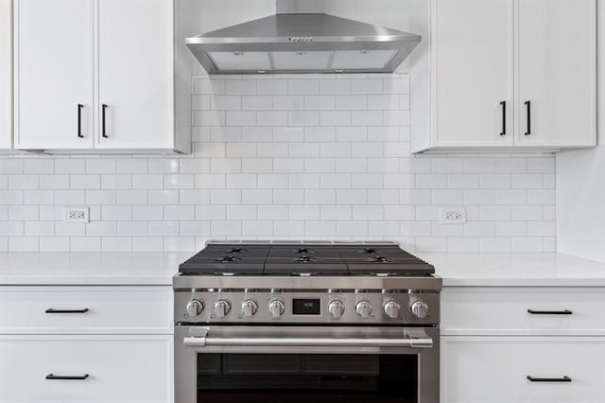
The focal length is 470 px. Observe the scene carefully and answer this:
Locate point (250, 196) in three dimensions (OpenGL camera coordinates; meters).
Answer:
(-0.28, 0.03, -2.60)

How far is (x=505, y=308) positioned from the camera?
6.19 ft

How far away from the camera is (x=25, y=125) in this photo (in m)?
2.22

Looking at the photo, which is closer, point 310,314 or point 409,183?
point 310,314

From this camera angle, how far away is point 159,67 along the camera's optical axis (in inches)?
87.2

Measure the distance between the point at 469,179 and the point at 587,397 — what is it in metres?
1.16

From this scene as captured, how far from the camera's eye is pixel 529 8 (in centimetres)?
220

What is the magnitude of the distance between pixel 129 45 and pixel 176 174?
0.70 meters

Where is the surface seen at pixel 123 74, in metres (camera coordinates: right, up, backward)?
(-0.84, 0.59, -2.21)

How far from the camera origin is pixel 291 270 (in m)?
1.87

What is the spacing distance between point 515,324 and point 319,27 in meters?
1.51

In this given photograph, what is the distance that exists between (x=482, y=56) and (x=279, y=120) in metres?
1.07

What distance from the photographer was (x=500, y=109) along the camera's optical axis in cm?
221

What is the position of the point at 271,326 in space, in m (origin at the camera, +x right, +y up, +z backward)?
(-0.12, -0.49, -1.86)

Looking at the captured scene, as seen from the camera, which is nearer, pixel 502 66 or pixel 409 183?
pixel 502 66

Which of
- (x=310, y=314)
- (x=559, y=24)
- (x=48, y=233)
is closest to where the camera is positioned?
(x=310, y=314)

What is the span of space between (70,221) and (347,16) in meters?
1.87

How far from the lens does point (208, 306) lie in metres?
1.86

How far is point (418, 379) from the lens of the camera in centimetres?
185

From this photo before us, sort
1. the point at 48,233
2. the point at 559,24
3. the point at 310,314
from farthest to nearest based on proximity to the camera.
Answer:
the point at 48,233 → the point at 559,24 → the point at 310,314

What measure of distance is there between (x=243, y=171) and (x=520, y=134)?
1404 millimetres

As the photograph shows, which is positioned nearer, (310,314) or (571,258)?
(310,314)

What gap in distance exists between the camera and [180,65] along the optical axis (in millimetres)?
2322
